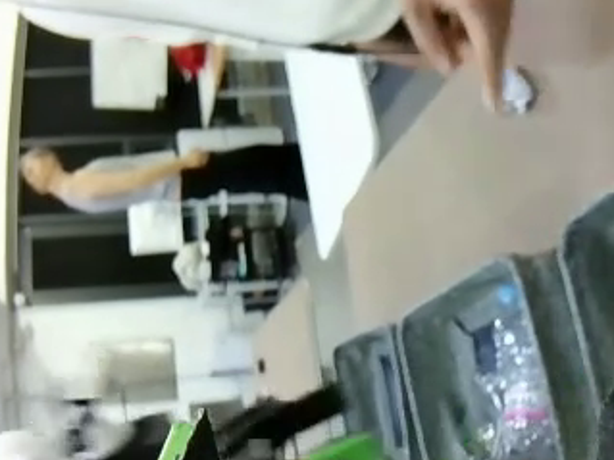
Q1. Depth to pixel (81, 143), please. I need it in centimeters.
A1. 678.2 centimeters.

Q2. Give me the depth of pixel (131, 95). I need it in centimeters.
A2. 684.7 centimeters.

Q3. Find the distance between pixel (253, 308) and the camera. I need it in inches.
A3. 262.5 inches.

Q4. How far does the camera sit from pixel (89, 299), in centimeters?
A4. 655.8 centimeters.

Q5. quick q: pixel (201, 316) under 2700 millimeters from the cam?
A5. No.

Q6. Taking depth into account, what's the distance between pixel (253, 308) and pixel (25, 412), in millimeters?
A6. 2369 millimeters.

